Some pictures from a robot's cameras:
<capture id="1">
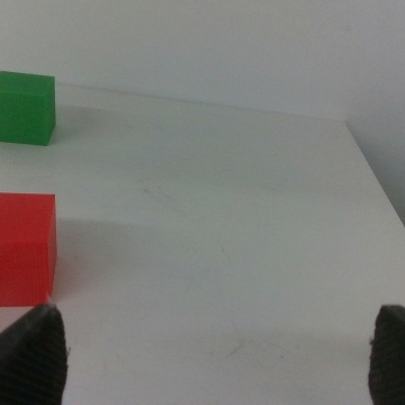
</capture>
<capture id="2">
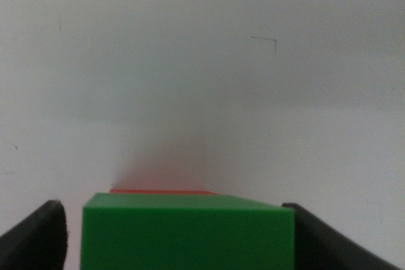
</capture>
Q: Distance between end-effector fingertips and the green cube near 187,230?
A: 2.9 centimeters.
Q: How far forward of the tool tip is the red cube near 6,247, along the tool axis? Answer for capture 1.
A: 16.2 centimeters.
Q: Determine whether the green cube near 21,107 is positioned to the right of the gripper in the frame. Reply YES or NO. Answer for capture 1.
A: NO.
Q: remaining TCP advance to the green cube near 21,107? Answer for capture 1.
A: 36.9 centimeters.
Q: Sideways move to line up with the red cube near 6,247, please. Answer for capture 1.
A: Left by 11.4 centimeters.
